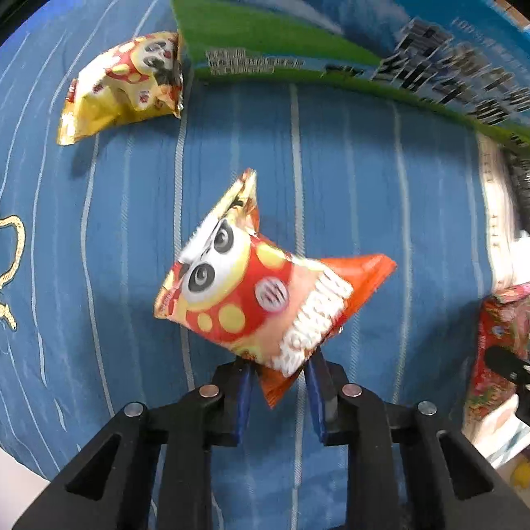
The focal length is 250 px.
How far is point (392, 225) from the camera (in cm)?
13.8
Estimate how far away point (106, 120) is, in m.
0.113
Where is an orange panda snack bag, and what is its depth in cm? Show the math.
Pixel: (267, 304)
Edge pixels: (197, 229), (332, 334)
Size in the image = √((332 - 197)² + (334 - 229)²) = 171 px
Physical size ≈ 6.3 cm
Depth = focal length · physical size / size in the image = 250 · 6.3 / 171 = 9.2 cm
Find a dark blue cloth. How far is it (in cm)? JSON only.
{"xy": [389, 175], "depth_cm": 13.5}
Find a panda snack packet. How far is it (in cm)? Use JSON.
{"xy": [140, 94], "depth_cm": 10.5}
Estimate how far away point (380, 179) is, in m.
0.135
